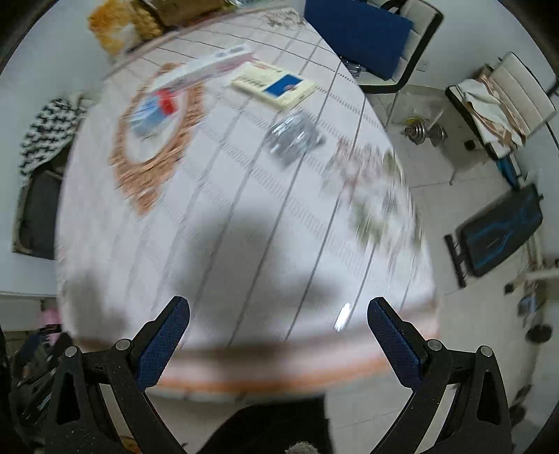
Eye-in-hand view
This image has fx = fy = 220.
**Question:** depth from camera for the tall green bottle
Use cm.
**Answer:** Tall green bottle not found.

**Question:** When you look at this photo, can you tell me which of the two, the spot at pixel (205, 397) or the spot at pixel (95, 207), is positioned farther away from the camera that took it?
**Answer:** The spot at pixel (95, 207).

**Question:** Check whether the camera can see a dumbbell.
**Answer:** Yes.

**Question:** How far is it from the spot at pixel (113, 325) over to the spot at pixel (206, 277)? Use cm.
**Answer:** 19.5 cm.

